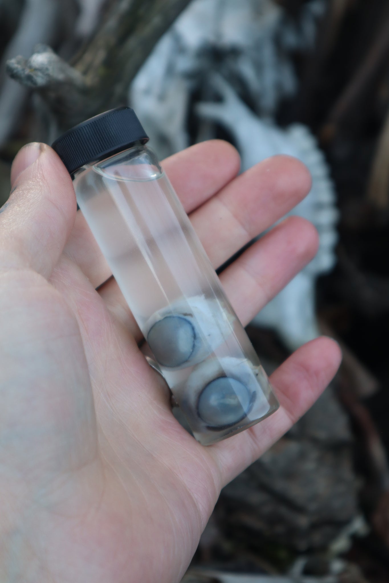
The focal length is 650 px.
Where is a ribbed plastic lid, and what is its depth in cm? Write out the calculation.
Pixel: (99, 137)
Opposite edges: (58, 155), (139, 121)
Size in pixels = √((139 - 58)² + (155 - 121)²) = 88 px
True size ≈ 2.5 cm
Distance = focal length · true size / size in pixels = 650 · 2.5 / 88 = 18.5 cm
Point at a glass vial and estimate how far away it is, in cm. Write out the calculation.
Pixel: (165, 275)
Opposite edges: (90, 119), (242, 429)
Size in pixels = √((242 - 90)² + (429 - 119)²) = 345 px
True size ≈ 10.4 cm
Distance = focal length · true size / size in pixels = 650 · 10.4 / 345 = 19.6 cm
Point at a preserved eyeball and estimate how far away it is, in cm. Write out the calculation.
Pixel: (222, 393)
Opposite edges: (180, 406), (257, 382)
Size in pixels = √((257 - 180)² + (406 - 382)²) = 81 px
True size ≈ 2.4 cm
Distance = focal length · true size / size in pixels = 650 · 2.4 / 81 = 19.3 cm
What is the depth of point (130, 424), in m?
0.191
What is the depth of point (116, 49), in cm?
22.9
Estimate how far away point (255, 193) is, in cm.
23.8
